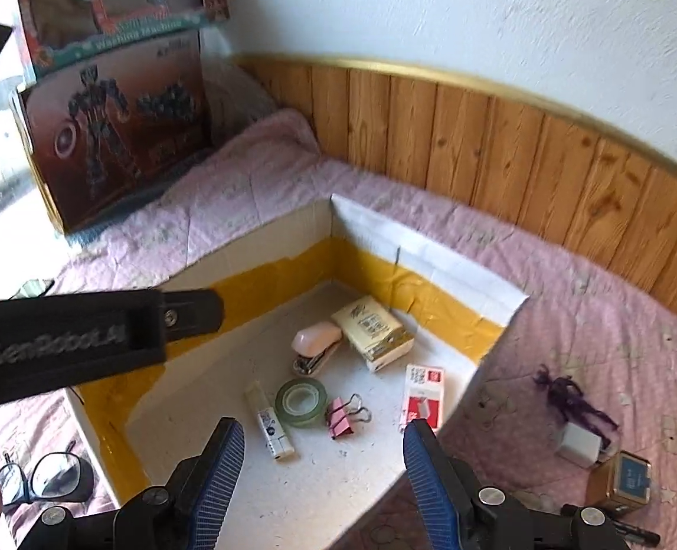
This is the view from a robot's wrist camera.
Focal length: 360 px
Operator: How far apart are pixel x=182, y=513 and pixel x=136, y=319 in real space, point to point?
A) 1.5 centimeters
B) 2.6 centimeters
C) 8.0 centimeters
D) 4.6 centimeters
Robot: D
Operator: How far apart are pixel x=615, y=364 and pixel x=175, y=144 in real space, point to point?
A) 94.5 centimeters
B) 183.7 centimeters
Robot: A
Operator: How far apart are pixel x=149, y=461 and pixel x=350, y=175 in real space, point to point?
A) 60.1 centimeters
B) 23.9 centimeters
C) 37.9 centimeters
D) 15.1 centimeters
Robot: A
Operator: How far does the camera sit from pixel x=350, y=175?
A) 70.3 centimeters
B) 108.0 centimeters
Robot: A
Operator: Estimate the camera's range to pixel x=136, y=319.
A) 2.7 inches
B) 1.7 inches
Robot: A
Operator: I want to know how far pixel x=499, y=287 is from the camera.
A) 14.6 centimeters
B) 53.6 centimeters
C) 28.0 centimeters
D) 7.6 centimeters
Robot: C
